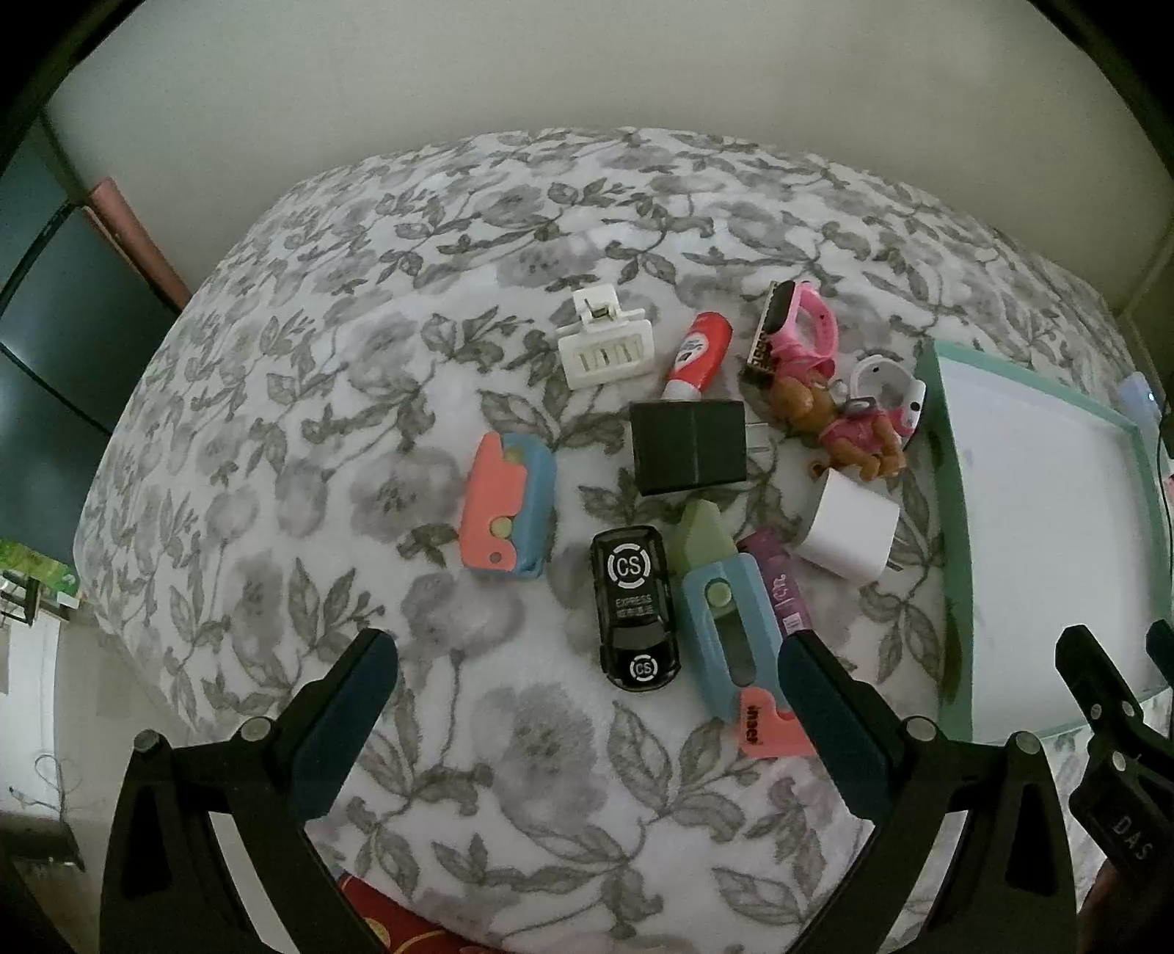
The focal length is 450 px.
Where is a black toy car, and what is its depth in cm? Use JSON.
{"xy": [635, 610], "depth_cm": 17.9}
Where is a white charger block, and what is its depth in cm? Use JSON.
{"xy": [852, 533], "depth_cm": 17.7}
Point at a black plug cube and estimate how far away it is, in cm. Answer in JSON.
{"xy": [688, 447], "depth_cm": 19.7}
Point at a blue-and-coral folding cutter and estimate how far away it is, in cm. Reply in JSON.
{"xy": [727, 646], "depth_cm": 17.9}
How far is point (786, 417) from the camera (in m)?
0.212
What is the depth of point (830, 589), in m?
0.194
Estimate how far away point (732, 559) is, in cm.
18.6
